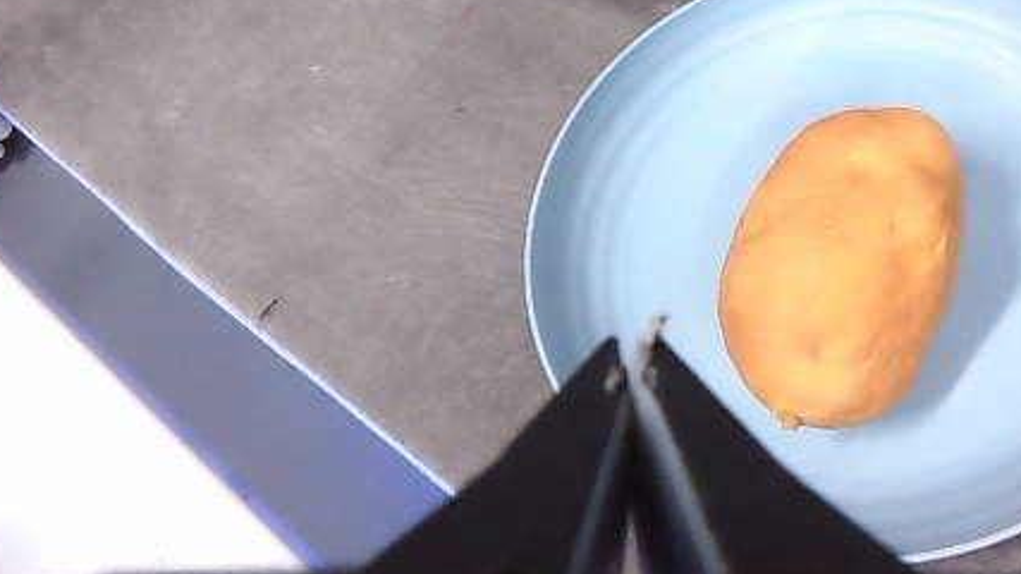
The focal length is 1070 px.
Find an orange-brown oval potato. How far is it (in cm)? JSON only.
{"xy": [845, 245], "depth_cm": 28.0}
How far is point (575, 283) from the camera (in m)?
0.349
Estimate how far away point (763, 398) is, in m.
0.288
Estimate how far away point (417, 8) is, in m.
0.448
